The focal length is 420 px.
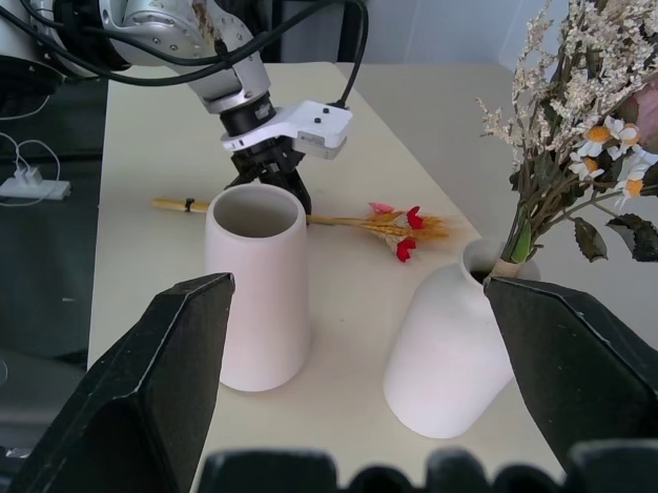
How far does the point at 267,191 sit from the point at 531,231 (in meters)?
0.15

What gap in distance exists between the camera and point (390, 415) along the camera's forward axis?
0.31 m

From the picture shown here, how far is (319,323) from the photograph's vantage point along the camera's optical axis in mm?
356

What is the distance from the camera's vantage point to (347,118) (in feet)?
1.20

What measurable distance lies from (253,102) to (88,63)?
0.13 m

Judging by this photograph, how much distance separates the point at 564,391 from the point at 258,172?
1.162 feet

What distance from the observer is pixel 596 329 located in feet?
0.23

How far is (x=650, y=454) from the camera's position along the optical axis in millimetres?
49

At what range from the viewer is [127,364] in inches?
2.41

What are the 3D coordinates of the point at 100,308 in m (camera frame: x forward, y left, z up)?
(0.342, 0.191, -0.052)

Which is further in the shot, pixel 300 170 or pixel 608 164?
pixel 300 170

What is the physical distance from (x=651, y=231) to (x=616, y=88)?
0.06 meters

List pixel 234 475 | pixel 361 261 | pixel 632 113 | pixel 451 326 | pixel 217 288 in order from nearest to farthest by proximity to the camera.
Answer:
1. pixel 234 475
2. pixel 217 288
3. pixel 632 113
4. pixel 451 326
5. pixel 361 261

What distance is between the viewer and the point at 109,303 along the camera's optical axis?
13.66 inches

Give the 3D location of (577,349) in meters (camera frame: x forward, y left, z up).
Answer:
(0.072, -0.043, -0.018)

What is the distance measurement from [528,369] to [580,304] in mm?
20

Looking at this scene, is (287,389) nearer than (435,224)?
Yes

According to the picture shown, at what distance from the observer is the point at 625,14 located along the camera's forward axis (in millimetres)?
155

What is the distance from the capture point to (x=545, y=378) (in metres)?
0.08

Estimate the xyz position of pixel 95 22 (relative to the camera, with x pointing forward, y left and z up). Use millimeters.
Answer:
(285, 163, 156)

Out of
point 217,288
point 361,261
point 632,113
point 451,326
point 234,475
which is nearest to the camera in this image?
point 234,475

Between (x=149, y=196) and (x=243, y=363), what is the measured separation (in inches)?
10.09

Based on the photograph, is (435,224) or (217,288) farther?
(435,224)
